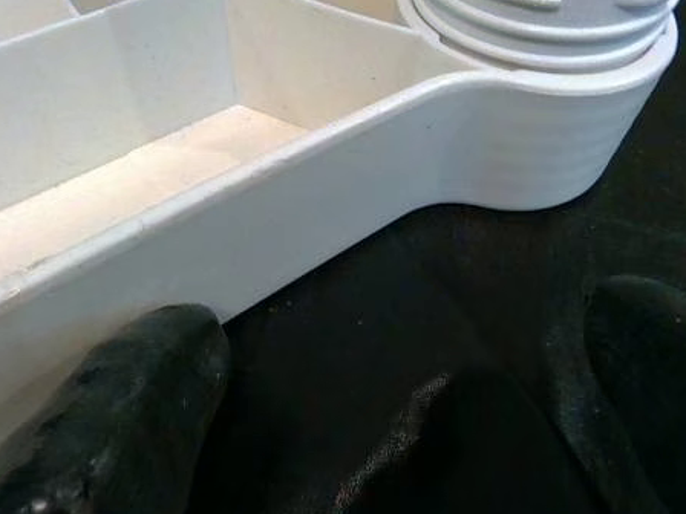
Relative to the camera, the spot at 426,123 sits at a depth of 10.7 centimeters.
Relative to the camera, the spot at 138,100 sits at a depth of 14.4 centimeters.
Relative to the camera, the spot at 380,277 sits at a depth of 12.4 centimeters.
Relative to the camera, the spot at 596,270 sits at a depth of 12.6 centimeters.
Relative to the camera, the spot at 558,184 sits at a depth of 12.8 centimeters.
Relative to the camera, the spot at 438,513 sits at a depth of 10.0 centimeters.
